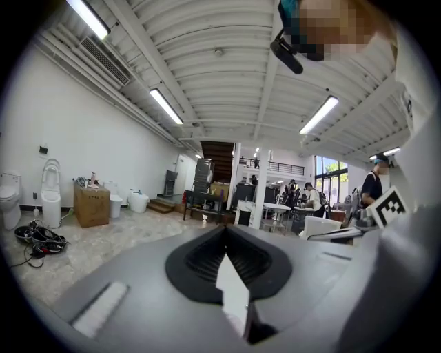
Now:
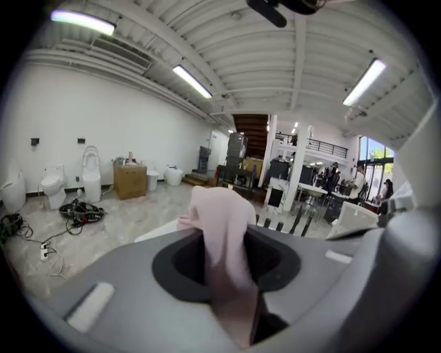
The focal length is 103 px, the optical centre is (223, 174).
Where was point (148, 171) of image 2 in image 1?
[111, 196]
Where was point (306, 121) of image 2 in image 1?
[267, 148]
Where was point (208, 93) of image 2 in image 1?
[179, 119]
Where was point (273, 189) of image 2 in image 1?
[241, 211]
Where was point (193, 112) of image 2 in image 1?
[162, 135]
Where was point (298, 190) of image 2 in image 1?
[264, 209]
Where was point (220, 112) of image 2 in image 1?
[188, 137]
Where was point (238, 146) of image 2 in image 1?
[205, 171]
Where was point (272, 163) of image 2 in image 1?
[238, 187]
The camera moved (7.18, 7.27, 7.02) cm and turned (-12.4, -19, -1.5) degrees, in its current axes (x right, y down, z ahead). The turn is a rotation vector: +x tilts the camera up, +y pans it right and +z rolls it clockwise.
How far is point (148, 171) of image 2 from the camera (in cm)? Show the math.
Same point in image 1: (111, 196)
Lens distortion: too large to triangulate
Estimated depth ≈ 232.3 cm
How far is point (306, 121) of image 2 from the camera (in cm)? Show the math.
Same point in image 1: (267, 148)
Lens distortion: too large to triangulate
Estimated depth ≈ 211.8 cm
